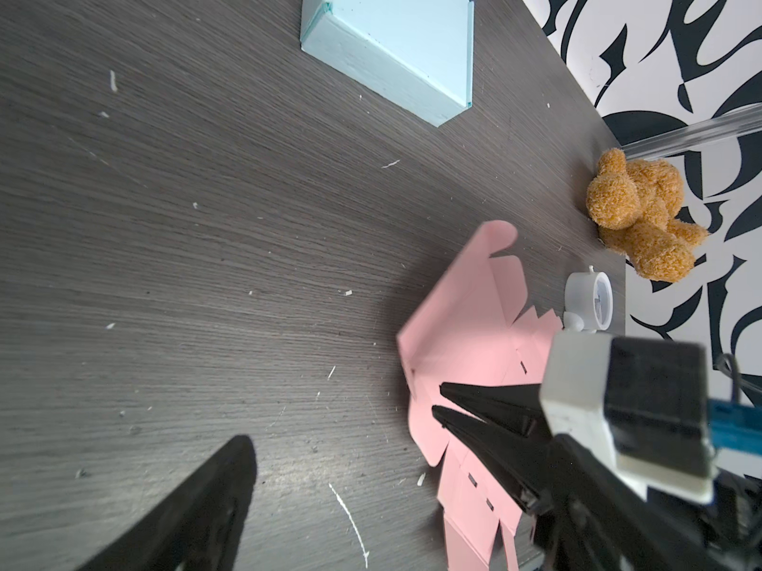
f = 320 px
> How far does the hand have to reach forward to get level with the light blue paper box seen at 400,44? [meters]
about 0.232 meters
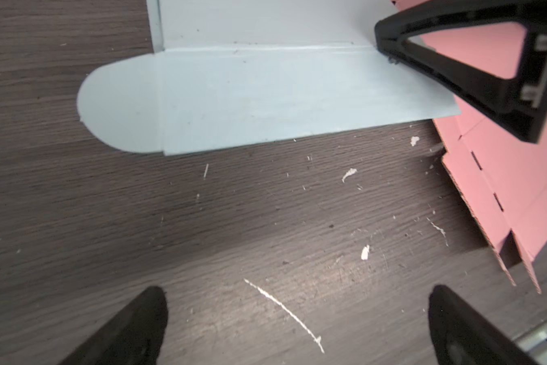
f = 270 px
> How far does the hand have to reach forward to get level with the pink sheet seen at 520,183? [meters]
about 0.176 meters
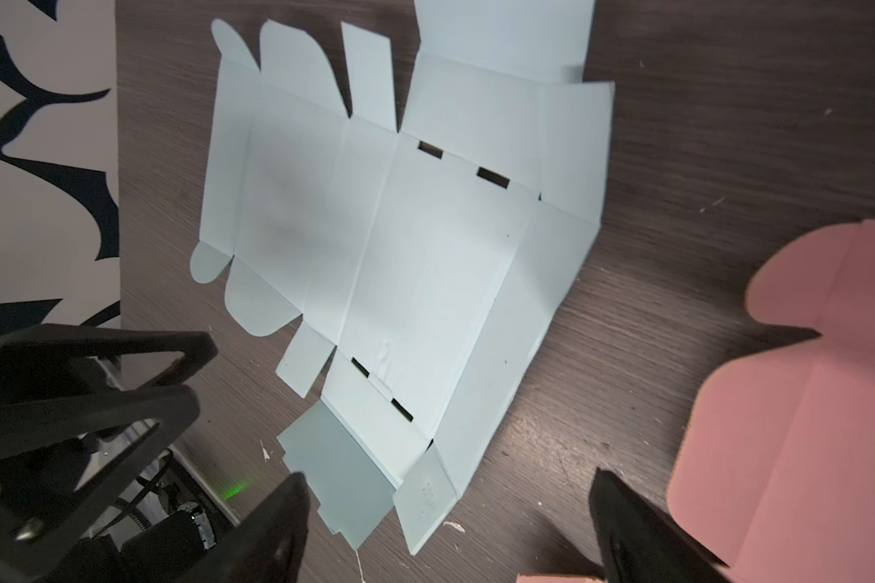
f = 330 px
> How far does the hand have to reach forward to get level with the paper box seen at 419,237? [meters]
about 0.138 meters
